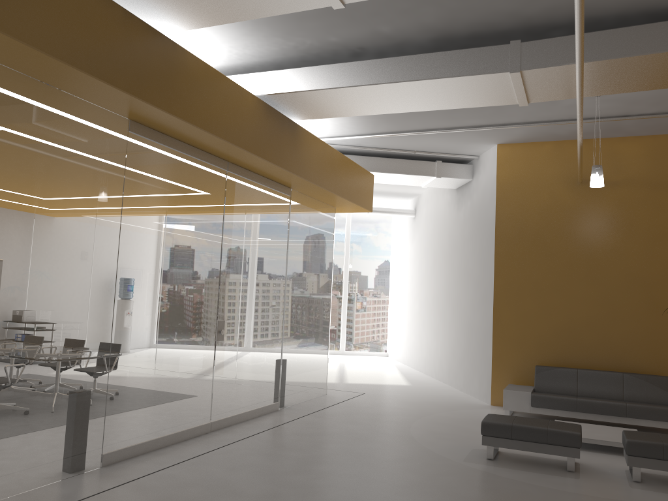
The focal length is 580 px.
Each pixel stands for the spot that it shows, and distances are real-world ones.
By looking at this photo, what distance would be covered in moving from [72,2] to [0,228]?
1782 mm

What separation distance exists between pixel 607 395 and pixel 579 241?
2469 mm

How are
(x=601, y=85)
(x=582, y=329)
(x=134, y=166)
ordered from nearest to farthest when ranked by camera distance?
(x=134, y=166), (x=601, y=85), (x=582, y=329)

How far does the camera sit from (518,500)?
16.3 ft

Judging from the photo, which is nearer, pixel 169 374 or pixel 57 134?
pixel 57 134

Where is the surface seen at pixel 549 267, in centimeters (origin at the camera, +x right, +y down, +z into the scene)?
(358, 28, 962)

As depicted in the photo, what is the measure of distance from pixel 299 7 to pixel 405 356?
11994 mm

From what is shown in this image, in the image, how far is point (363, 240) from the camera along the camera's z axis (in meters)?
17.9

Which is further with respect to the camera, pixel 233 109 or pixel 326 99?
pixel 326 99

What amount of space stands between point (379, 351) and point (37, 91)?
14.3 meters

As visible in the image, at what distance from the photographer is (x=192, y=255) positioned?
6.55 metres

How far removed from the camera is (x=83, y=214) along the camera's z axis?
5097 mm

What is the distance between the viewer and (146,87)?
201 inches

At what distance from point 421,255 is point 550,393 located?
6142mm

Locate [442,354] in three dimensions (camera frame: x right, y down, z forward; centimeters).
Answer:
(234, 225, 1248)

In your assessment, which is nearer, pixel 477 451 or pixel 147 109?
pixel 147 109

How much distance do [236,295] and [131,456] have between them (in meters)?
2.37

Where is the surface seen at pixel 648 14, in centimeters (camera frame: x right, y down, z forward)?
(300, -226, 552)

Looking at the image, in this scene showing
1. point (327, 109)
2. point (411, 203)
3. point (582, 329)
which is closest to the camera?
point (327, 109)

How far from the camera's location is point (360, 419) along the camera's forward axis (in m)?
8.09

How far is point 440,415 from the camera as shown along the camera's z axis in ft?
28.4

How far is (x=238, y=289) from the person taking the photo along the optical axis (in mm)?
7434

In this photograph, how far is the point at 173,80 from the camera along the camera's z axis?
5428 mm
